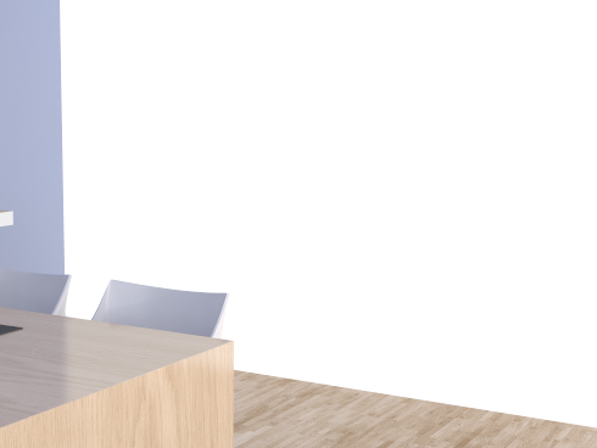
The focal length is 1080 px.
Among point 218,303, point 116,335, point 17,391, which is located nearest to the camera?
point 17,391

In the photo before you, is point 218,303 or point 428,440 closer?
point 218,303

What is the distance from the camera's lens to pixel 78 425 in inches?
91.5

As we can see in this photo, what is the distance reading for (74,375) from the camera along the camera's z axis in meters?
2.50

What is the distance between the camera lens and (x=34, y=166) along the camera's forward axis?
18.2 ft

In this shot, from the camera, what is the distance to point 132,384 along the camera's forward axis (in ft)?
8.16

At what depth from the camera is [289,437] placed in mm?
4329

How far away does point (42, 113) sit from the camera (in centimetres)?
558

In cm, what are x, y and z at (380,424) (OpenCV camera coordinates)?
(34, 84, 453)

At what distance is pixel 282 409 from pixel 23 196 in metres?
1.82

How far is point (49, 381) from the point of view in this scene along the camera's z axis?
2447mm

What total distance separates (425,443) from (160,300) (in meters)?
1.48

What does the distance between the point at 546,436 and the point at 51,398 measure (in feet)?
8.68

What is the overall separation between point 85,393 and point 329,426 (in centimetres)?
226

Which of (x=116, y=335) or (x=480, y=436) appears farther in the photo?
(x=480, y=436)

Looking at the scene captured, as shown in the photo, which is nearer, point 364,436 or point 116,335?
point 116,335

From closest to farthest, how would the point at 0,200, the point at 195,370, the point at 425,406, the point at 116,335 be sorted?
1. the point at 195,370
2. the point at 116,335
3. the point at 425,406
4. the point at 0,200

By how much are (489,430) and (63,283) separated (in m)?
1.96

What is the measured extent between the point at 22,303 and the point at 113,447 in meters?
1.28

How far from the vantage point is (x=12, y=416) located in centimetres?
218

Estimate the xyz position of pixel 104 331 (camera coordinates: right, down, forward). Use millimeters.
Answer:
(-538, 298, 2962)

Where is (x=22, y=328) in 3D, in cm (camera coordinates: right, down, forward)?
(-77, 29, 298)

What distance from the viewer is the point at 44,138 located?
221 inches
